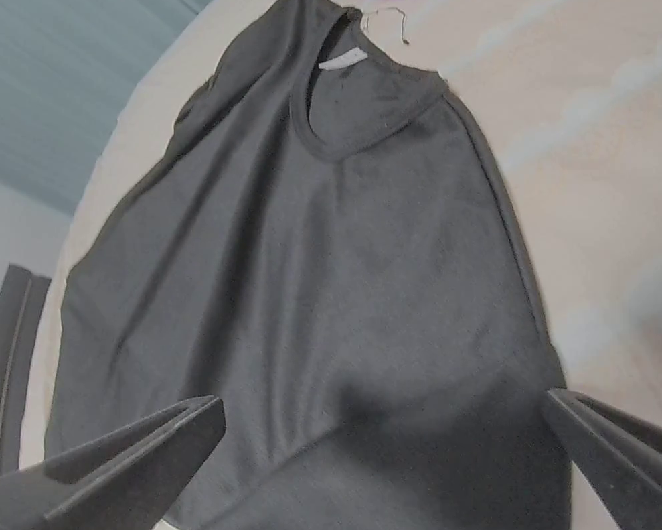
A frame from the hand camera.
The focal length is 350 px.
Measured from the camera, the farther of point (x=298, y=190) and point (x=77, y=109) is point (x=77, y=109).
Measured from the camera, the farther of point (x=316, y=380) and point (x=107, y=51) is point (x=107, y=51).
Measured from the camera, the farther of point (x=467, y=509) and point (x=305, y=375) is point (x=305, y=375).
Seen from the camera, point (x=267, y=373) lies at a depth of 0.16 m.
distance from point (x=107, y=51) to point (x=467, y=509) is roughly 1.95 m
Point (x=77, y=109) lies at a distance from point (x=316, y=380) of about 2.11 m.
